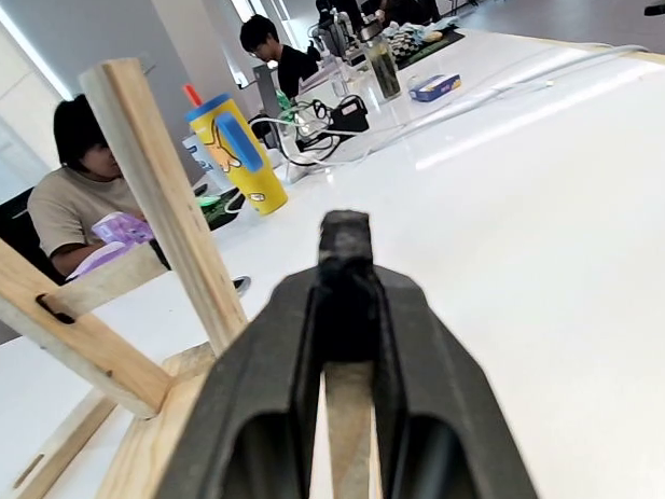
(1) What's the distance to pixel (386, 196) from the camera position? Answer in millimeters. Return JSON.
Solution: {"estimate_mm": 442}
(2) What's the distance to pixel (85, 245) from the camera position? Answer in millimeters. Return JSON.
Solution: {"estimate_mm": 927}
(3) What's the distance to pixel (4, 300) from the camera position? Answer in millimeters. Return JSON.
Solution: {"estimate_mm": 218}
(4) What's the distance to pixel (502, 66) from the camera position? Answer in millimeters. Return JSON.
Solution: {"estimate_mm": 644}
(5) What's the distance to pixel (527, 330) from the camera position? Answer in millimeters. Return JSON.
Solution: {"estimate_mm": 203}
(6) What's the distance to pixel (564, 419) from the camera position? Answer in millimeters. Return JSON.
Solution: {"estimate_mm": 157}
